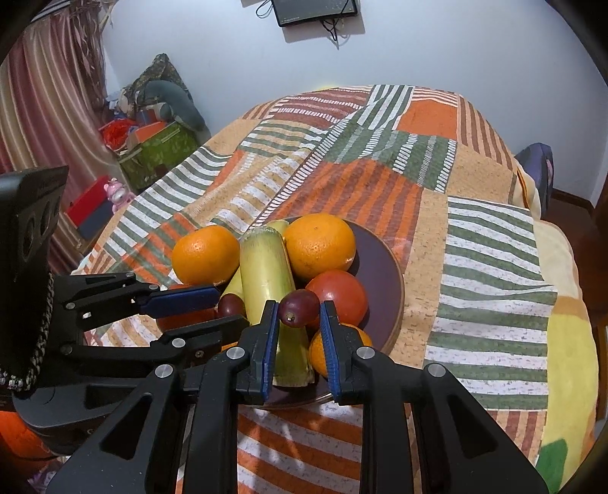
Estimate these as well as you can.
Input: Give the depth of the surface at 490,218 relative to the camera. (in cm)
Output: 20 centimetres.
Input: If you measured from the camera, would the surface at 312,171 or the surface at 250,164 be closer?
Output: The surface at 312,171.
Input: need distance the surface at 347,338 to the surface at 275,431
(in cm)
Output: 10 centimetres.
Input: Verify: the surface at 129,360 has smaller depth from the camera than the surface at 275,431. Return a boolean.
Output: True
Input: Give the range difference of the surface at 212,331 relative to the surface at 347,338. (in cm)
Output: 3 centimetres.
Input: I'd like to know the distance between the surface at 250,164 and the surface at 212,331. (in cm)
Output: 36 centimetres.
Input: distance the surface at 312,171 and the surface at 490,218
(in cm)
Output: 25 centimetres.
